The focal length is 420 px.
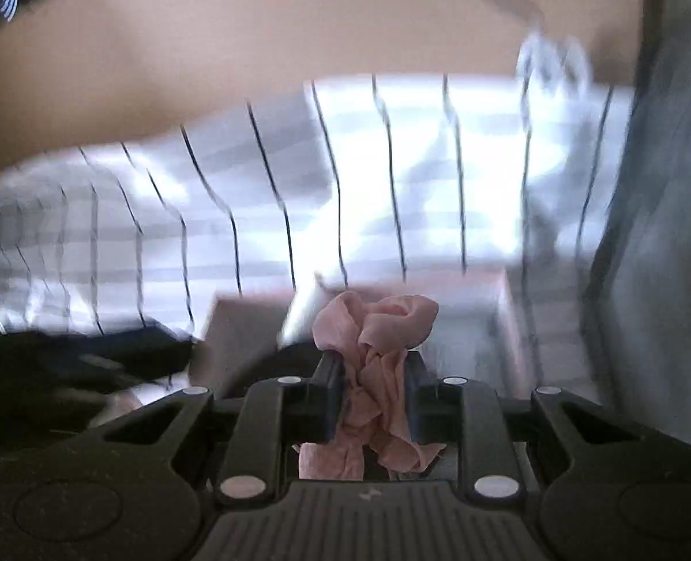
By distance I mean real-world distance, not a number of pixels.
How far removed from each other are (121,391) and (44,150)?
0.320m

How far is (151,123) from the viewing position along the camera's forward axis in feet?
0.975

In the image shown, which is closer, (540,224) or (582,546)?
(582,546)

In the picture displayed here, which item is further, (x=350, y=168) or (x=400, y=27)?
(x=350, y=168)

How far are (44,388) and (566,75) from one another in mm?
255

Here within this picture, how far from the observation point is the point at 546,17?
0.200m

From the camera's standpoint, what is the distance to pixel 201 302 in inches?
13.96

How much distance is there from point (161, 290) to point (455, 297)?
0.245 meters

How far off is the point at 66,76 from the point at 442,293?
34.0 centimetres

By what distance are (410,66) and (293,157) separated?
10.3cm

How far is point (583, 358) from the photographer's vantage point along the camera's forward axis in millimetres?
264

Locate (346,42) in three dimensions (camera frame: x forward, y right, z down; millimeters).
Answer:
(239, -1, -147)

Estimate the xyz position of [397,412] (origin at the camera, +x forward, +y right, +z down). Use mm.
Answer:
(119, 15, 38)

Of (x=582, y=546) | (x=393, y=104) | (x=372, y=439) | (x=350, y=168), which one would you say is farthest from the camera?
(x=350, y=168)

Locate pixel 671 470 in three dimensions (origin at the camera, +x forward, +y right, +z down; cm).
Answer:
(4.9, 5.1, 3.1)

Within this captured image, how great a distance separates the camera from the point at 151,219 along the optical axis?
0.338m

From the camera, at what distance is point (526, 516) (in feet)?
0.166

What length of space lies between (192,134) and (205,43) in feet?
0.211

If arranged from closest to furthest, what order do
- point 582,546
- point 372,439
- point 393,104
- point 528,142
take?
point 582,546
point 372,439
point 528,142
point 393,104

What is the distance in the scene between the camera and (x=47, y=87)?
27.9 centimetres

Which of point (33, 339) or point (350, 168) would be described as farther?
point (350, 168)

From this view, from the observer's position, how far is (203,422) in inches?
3.13

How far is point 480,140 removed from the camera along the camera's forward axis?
23.9 cm
